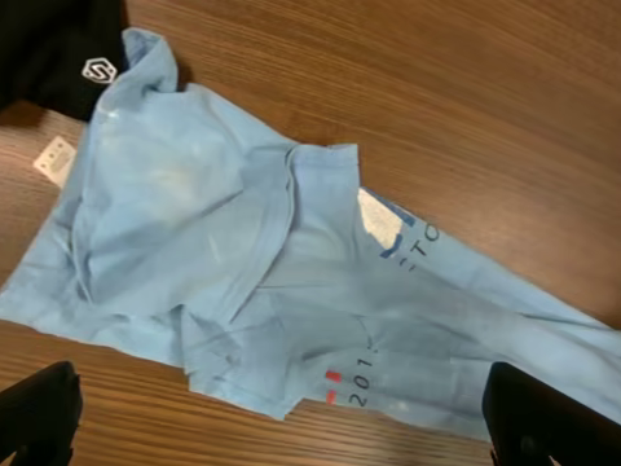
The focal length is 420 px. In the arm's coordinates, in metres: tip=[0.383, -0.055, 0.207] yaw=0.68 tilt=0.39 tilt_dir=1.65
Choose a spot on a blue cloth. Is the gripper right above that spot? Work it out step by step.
Blue cloth: pixel (220, 260)
Going straight down, the gripper lands at: (218, 243)
Error right in the image ≈ 0.001 m
Error up in the image ≈ -0.012 m
Image right, in the arm's axes = (cos(yaw), sin(yaw)) = (cos(0.68), sin(0.68)) = (0.778, 0.629)
Image up, in the arm's axes = (-sin(yaw), cos(yaw)) = (-0.629, 0.778)
Move = error right × image right + error up × image up = 0.001 × (0.778, 0.629) + (-0.012) × (-0.629, 0.778) = (0.008, -0.009) m
Target = tip + move = (0.383, -0.055) + (0.008, -0.009) = (0.391, -0.064) m
Length of the move = √(0.008² + (-0.009)²) = 0.012 m
Lined up (within 0.02 m)? 0.012 < 0.02, so yes
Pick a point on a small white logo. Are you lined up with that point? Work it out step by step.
Small white logo: pixel (98, 71)
Going straight down, the gripper lands at: (218, 243)
Error right in the image ≈ -0.072 m
Error up in the image ≈ 0.110 m
Image right, in the arm's axes = (cos(yaw), sin(yaw)) = (cos(0.68), sin(0.68)) = (0.778, 0.629)
Image up, in the arm's axes = (-sin(yaw), cos(yaw)) = (-0.629, 0.778)
Move = error right × image right + error up × image up = -0.072 × (0.778, 0.629) + 0.110 × (-0.629, 0.778) = (-0.125, 0.040) m
Target = tip + move = (0.383, -0.055) + (-0.125, 0.040) = (0.258, -0.015) m
Length of the move = √((-0.125)² + 0.040²) = 0.131 m
Lined up (within 0.02 m)? 0.131 ≥ 0.02, so no
